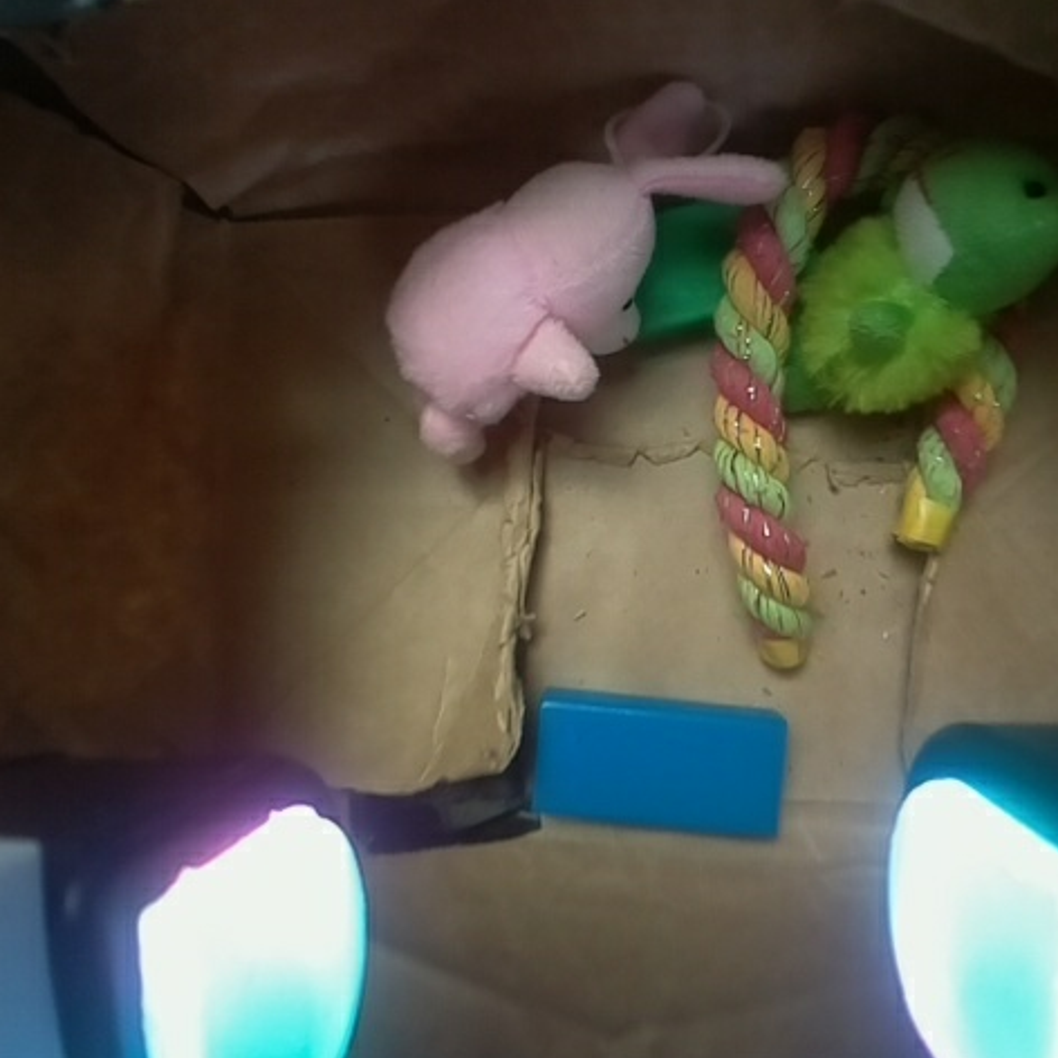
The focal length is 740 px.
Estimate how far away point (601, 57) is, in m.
0.162
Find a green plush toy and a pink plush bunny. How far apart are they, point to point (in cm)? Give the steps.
Green plush toy: at (933, 294), depth ~ 15.4 cm
Pink plush bunny: at (523, 294), depth ~ 15.5 cm
Gap in the image plane ~ 8.7 cm
Depth gap = 15.5 - 15.4 = 0.1 cm
Total distance = sqrt(gap in the image plane**2 + depth gap**2) = sqrt(8.7**2 + 0.1**2) = 8.7 cm
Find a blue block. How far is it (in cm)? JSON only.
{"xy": [660, 760], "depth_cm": 18.9}
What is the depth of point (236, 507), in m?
0.209
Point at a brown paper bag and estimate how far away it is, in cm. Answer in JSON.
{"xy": [249, 552], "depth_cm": 20.8}
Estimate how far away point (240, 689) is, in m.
0.206
